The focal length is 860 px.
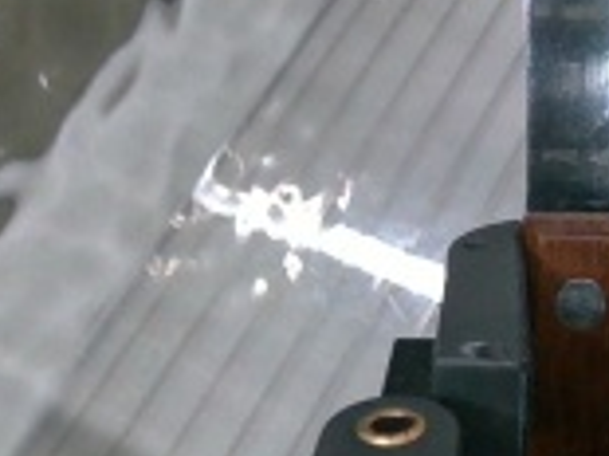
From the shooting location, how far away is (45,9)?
143 mm

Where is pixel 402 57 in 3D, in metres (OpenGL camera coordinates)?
(0.023, 0.039, -0.195)

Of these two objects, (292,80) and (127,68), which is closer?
(127,68)

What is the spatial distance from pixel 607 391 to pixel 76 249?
0.375ft

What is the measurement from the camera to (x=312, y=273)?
0.582ft

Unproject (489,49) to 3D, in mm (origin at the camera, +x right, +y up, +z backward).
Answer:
(42, 41, -190)

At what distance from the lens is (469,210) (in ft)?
0.571

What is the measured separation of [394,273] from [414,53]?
5.4cm

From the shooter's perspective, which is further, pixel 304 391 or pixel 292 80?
pixel 292 80

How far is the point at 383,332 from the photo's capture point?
0.552 feet

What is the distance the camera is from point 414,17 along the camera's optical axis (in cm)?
19.9

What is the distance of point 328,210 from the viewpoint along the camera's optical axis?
183 millimetres

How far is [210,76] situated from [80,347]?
0.197 ft

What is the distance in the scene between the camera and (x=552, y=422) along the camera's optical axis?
8.4cm

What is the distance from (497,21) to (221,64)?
2.46 inches

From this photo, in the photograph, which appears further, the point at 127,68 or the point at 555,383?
the point at 127,68

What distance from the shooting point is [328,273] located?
177mm

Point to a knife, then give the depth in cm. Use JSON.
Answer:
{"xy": [583, 9], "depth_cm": 7.8}
